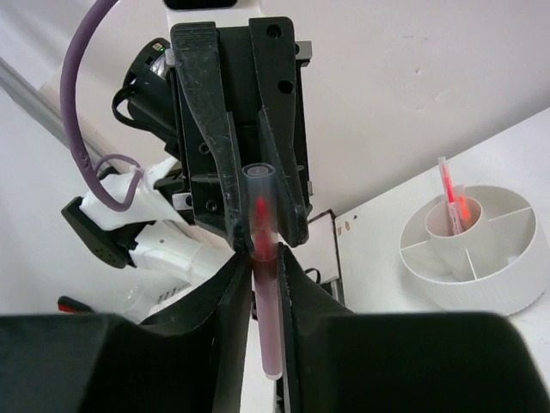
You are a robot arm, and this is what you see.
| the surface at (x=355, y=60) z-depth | 0.570m |
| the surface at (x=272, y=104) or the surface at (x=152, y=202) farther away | the surface at (x=152, y=202) |
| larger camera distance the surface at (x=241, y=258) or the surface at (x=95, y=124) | the surface at (x=95, y=124) |
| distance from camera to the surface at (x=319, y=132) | 0.648m |
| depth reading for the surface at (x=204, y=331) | 0.060m |
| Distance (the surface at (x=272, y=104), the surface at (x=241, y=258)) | 0.071m |
